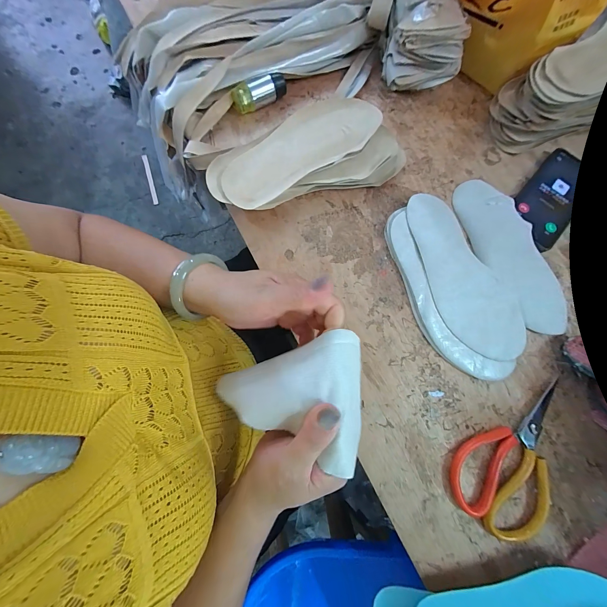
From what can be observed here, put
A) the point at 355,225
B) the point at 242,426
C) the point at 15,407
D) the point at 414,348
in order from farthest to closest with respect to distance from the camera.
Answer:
the point at 355,225 > the point at 414,348 > the point at 242,426 > the point at 15,407

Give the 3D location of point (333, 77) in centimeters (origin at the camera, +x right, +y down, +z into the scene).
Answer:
(4.9, -36.8, 42.7)

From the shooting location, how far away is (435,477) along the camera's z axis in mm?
301

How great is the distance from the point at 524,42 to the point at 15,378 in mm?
650

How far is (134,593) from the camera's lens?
0.141 m

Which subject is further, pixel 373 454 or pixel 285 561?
pixel 285 561

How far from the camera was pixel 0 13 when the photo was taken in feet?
4.465

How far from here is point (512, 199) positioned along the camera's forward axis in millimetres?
377

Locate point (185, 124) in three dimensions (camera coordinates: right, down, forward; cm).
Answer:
(-17.3, -26.3, 38.5)

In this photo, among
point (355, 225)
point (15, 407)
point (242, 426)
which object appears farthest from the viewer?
point (355, 225)

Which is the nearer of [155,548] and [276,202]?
[155,548]

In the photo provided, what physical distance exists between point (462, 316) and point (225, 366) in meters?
0.298

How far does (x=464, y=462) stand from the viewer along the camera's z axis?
0.999 feet

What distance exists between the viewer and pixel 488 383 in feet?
1.069

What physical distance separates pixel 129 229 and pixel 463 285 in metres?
0.411

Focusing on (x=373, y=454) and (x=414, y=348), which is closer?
(x=373, y=454)

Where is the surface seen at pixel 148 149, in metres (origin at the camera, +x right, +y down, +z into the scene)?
(-0.715, -0.709, 1.208)

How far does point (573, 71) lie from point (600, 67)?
0.037 meters

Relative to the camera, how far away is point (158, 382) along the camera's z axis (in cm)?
20.8

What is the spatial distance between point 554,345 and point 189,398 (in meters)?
0.445

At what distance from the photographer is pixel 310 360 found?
0.209m

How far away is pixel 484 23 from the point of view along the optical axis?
380 mm

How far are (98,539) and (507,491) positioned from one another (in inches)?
14.90
